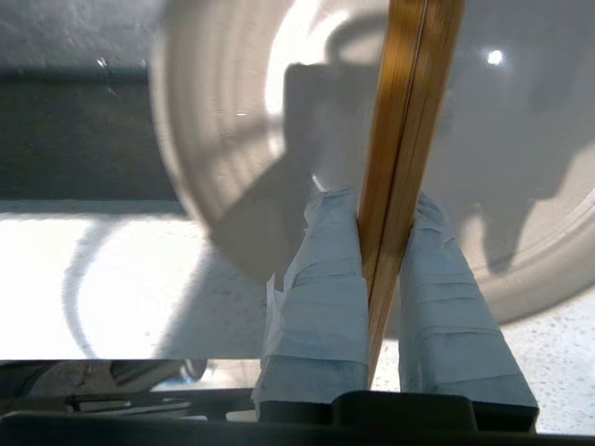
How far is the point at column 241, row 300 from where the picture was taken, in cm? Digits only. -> 22.3
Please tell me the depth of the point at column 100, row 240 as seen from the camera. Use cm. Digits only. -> 21.2
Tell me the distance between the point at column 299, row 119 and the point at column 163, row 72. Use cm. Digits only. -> 5.5
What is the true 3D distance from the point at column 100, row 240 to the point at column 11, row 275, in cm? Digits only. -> 5.7
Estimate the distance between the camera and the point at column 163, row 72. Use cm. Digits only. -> 13.1
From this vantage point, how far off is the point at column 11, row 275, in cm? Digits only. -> 22.6
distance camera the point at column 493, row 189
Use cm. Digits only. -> 17.1
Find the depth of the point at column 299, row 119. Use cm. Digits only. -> 16.5
